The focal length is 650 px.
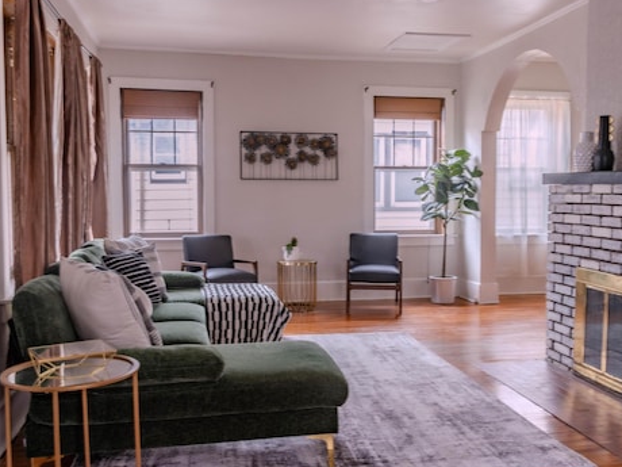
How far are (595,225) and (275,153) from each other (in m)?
3.73

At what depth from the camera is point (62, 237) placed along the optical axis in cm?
426

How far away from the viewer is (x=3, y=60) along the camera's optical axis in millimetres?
3321

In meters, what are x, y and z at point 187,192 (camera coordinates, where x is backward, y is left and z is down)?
(-7.02, 1.32, -0.43)

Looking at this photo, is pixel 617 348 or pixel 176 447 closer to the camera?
pixel 176 447

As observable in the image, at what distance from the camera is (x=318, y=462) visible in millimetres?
2951

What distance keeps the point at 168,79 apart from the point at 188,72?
0.22 m

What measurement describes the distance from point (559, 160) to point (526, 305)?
1.83 m

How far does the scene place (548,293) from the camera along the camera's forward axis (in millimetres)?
4788

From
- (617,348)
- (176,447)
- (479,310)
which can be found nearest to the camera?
(176,447)

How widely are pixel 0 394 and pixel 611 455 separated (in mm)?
2898

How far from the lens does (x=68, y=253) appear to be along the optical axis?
4386 millimetres

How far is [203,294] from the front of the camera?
192 inches

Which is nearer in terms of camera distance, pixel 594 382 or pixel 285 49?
pixel 594 382

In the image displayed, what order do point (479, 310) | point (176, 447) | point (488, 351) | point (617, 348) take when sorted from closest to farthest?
point (176, 447) → point (617, 348) → point (488, 351) → point (479, 310)

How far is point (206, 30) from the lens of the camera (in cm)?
599

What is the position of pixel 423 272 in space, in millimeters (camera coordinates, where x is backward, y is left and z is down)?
(-7506, -1300, 451)

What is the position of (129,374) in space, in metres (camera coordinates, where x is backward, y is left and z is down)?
(-2.27, 0.62, 0.48)

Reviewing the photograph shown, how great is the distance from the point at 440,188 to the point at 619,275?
3184 millimetres

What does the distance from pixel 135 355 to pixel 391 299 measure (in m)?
4.90

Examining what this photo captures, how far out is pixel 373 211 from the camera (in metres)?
7.36

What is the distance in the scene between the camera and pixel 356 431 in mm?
3353
